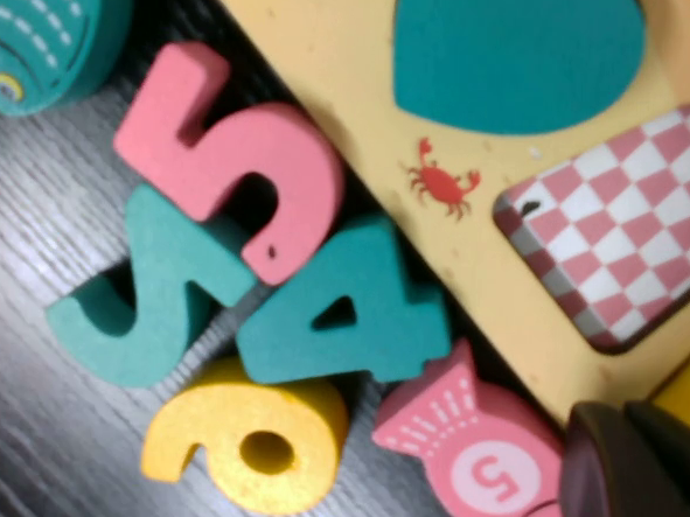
depth of the surface at (65, 145):
0.139 m
the surface at (139, 491) or the pink fish near (478, 454) in front:
the pink fish near (478, 454)
the surface at (335, 402) range from camera:
0.142 m
proximity winner the surface at (439, 515) vs the surface at (572, 236):
the surface at (572, 236)
depth to the surface at (75, 347):
0.140 m
the surface at (337, 468) distance from lens:
0.140 m
